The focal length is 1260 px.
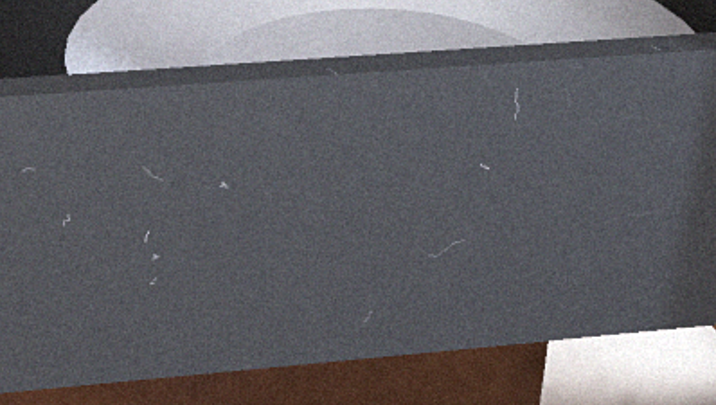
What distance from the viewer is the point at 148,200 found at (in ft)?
0.799

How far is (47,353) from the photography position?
0.257 metres

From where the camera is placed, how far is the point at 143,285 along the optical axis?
0.831ft

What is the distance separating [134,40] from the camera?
15.01 inches

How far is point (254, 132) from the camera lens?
9.50 inches

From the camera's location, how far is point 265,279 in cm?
25.9
